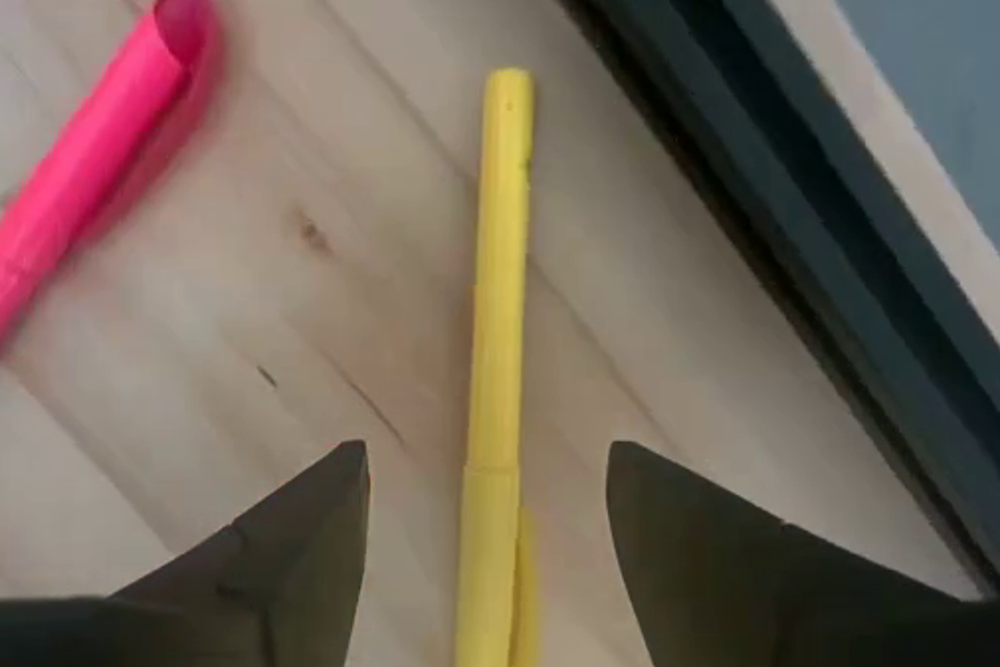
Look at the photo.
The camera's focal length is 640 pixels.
Turn this photo upside down. Is the black frame rail @ [834, 236] then to the right or left of the gripper?
left
Which direction, left or right, would you tug the black frame rail @ [834, 236] to get it nearer the middle of the image?
left
Taking x as the pixel column, increasing rightward, which object would argmin over x return: the pink marker @ [24, 258] or the yellow marker @ [494, 357]?
the pink marker
Suppose the yellow marker @ [494, 357] and the pink marker @ [24, 258] switched positions. On which side of the yellow marker @ [494, 357] would the pink marker @ [24, 258] then be, right or left?
right
